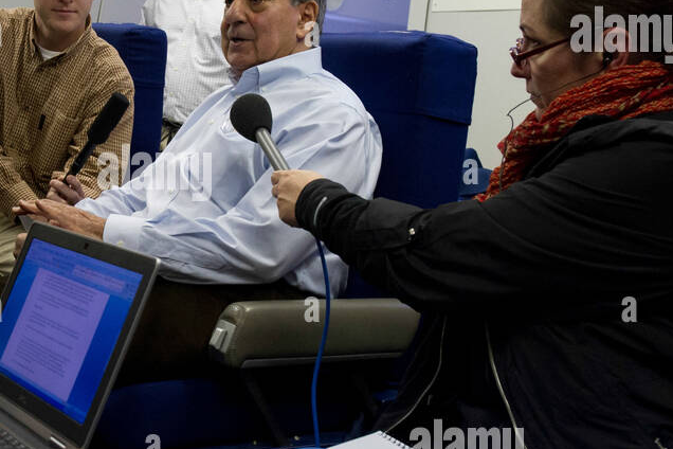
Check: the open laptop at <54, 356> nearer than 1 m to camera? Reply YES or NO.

NO

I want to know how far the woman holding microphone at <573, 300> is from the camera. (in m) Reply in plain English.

About 1.50 m from the camera.

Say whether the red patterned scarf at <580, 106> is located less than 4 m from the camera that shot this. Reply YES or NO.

YES

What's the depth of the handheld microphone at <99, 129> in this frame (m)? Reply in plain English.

The handheld microphone at <99, 129> sits about 2.53 m away.

